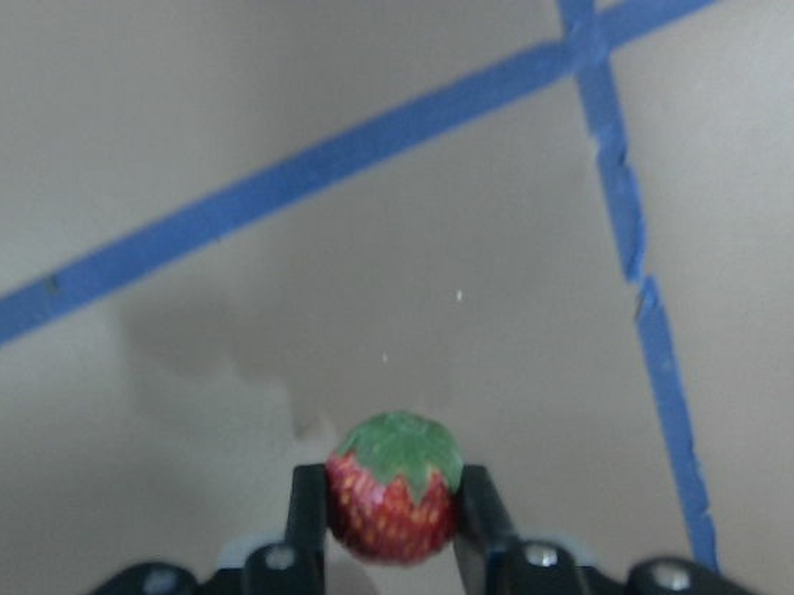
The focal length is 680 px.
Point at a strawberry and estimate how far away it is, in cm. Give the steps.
Location: (395, 468)
Edges: (394, 412), (394, 562)
Size in pixels = 562 − 412 = 150 px
Actual size ≈ 3.0 cm
Distance from the camera = focal length × actual size / size in pixels = 680 × 3.0 / 150 = 13.6 cm
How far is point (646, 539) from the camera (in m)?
0.195
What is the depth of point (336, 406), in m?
0.158
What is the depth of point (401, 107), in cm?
14.3
